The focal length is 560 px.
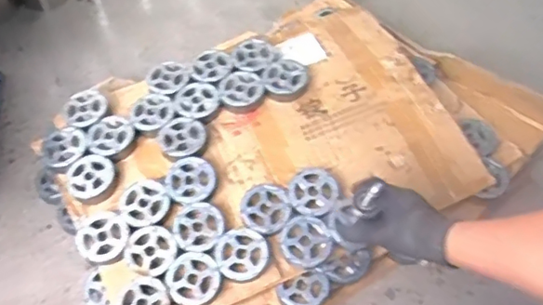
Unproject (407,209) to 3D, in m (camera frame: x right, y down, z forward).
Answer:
(0.179, 0.075, 0.739)

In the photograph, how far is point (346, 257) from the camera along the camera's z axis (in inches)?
34.82

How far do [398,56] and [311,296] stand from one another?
46.7 cm

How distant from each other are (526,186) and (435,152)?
0.656 feet

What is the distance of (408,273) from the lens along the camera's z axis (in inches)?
37.44

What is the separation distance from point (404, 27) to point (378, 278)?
2.547 ft

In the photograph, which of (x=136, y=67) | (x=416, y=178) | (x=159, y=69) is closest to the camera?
(x=416, y=178)

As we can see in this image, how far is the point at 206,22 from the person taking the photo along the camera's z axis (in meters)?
1.40

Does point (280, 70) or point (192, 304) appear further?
point (280, 70)

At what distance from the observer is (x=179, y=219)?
0.88 metres

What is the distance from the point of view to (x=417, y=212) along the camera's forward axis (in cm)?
74.0

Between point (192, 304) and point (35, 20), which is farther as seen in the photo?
point (35, 20)

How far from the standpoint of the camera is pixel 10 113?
116.8 cm

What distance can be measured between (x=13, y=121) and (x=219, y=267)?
604 mm

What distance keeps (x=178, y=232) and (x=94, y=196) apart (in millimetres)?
159

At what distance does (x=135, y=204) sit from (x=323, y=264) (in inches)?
12.27

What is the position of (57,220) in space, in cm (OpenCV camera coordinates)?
(-38.1, 12.2, 100.3)

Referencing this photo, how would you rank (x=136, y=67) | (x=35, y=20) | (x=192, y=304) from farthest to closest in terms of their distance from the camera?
(x=35, y=20)
(x=136, y=67)
(x=192, y=304)

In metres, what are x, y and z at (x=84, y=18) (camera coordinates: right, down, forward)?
(-0.462, -0.331, 1.389)

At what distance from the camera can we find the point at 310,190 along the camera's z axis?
89.7 cm

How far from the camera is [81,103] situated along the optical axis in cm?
99.6

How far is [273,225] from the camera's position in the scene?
34.28 inches

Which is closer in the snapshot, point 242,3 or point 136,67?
point 136,67
